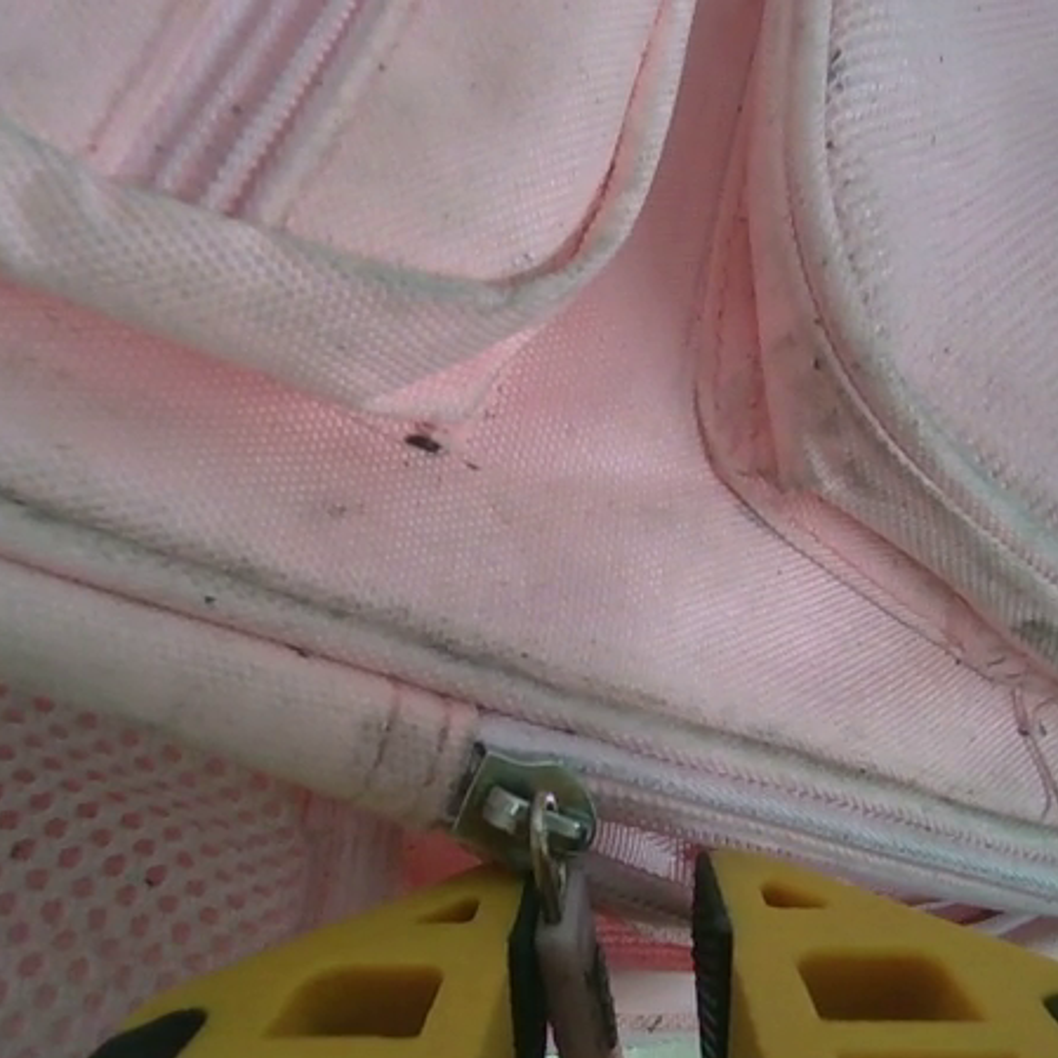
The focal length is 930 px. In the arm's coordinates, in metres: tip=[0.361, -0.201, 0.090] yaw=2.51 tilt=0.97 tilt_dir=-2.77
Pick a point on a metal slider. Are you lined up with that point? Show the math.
Metal slider: pixel (519, 809)
Spot straight below the gripper: (626, 908)
Gap right in the image ≈ -0.016 m
Gap up in the image ≈ 0.009 m
Image right, in the arm's axes = (cos(yaw), sin(yaw)) = (cos(2.51), sin(2.51)) = (-0.807, 0.590)
Image up, in the arm's axes = (-sin(yaw), cos(yaw)) = (-0.590, -0.807)
Move = gap right × image right + gap up × image up = -0.016 × (-0.807, 0.590) + 0.009 × (-0.590, -0.807) = (0.008, -0.017) m
Target = tip + move = (0.361, -0.201) + (0.008, -0.017) = (0.369, -0.218) m
Distance to move = √(0.008² + (-0.017)²) = 0.019 m
Lined up (within 0.02 m)? 0.019 < 0.02, so yes
